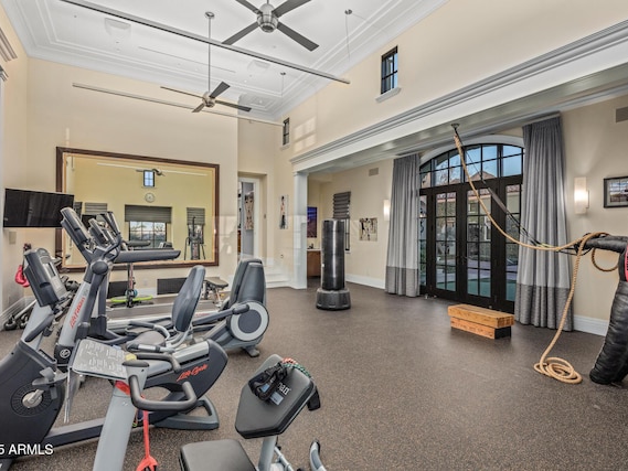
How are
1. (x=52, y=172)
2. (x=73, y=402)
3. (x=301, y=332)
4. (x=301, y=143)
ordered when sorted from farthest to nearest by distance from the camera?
(x=301, y=143) > (x=52, y=172) > (x=301, y=332) > (x=73, y=402)

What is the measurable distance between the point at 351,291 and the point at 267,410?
7.19 m

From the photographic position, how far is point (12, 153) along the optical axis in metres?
5.64

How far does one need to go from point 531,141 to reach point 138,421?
237 inches

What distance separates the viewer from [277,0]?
5.18m

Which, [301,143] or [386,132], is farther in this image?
[301,143]

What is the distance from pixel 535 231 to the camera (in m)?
5.22

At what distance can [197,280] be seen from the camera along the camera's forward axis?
332cm

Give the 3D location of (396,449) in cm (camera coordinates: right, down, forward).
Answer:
(54, 139, 228)

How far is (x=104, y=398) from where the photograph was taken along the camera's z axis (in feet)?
9.83

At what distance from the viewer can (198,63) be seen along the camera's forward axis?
7.19 m

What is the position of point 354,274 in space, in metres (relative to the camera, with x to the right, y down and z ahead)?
(1.14, 1.07, 9.76)

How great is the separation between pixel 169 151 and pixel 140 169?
0.71 metres

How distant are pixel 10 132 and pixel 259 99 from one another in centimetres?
502

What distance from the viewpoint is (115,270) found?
7.02 m

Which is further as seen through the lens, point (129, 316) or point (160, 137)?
point (160, 137)

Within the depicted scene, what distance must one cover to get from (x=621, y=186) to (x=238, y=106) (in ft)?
19.5

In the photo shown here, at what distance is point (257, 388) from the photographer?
1284 millimetres

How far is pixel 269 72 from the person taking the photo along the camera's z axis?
7.57 meters

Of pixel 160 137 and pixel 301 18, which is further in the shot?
pixel 160 137

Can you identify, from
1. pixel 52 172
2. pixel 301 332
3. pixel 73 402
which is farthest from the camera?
pixel 52 172

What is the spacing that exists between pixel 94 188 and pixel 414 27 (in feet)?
21.3

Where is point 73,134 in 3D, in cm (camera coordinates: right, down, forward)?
(-459, -194, 694)
